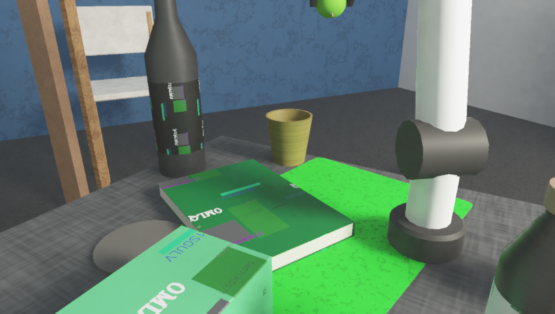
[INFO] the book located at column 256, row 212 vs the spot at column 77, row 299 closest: spot at column 77, row 299
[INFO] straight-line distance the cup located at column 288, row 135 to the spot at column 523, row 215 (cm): 34.2
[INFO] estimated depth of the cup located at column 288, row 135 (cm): 61.3
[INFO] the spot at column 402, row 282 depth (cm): 37.7
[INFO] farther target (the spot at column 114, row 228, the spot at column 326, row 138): spot at column 326, row 138
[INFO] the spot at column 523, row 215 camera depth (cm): 49.4
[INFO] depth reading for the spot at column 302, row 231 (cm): 42.6
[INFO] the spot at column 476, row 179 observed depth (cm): 200.0
